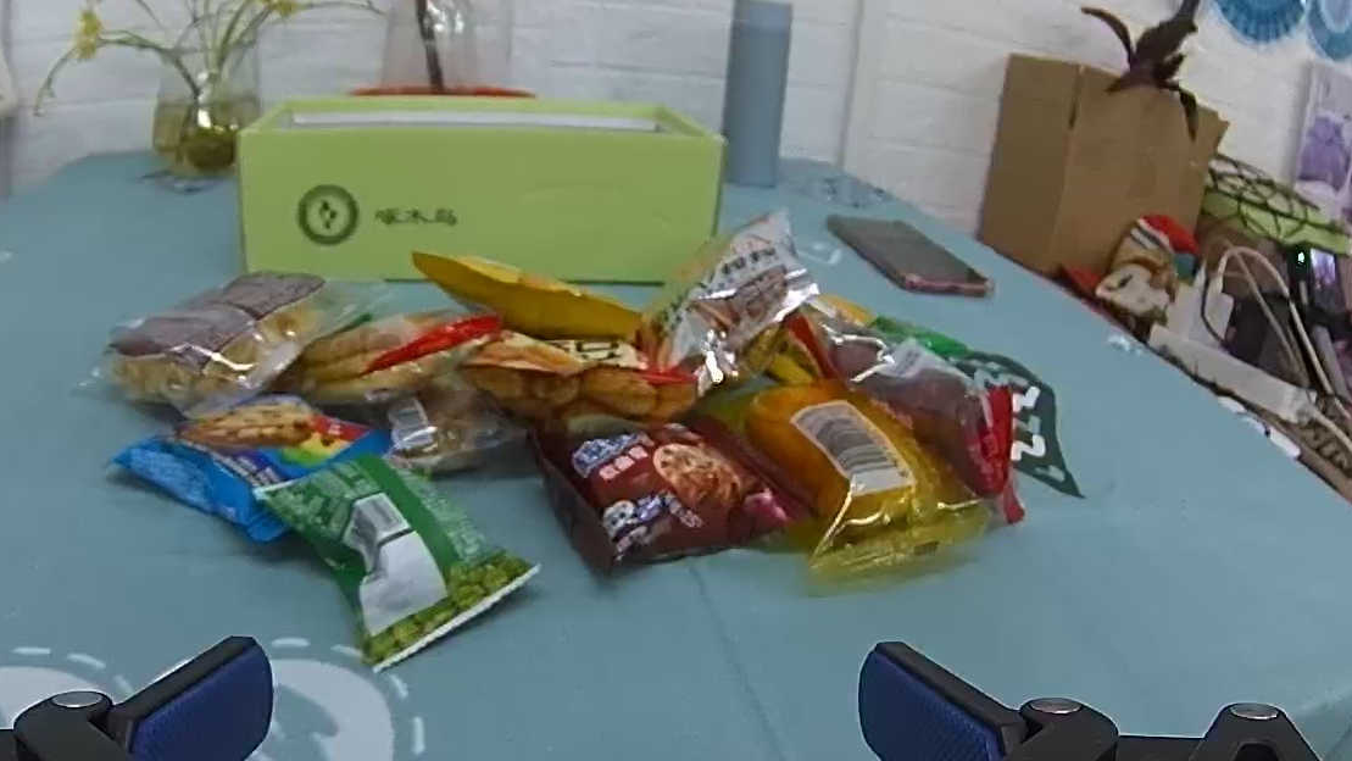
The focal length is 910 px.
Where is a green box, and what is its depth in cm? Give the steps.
Location: (348, 183)
Edges: (241, 185), (719, 192)
Apparent span = sqrt((719 - 241)^2 + (192 - 185)^2) = 478 px
Real span: about 27.6 cm
Distance = focal length * real span / apparent span = 910 * 27.6 / 478 = 52.5 cm
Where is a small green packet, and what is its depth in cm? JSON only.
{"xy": [416, 568], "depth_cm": 25.3}
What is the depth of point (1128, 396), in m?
0.455
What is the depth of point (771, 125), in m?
0.827
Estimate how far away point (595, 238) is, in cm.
52.3
